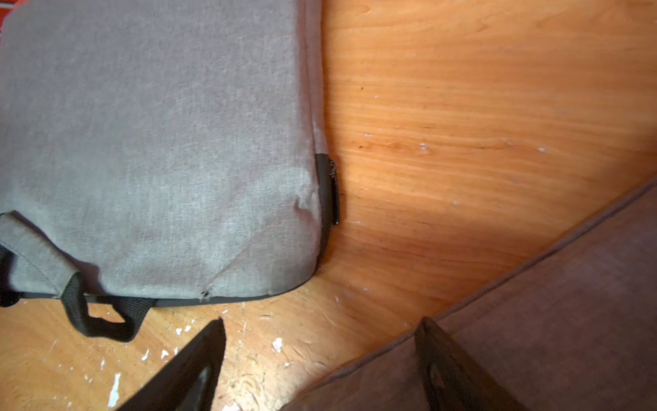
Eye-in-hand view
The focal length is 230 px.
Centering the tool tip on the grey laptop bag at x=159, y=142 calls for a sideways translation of 106 mm to the left.
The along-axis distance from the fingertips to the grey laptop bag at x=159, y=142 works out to 85 mm.
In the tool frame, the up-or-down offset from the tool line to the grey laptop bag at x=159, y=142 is 55 mm up.
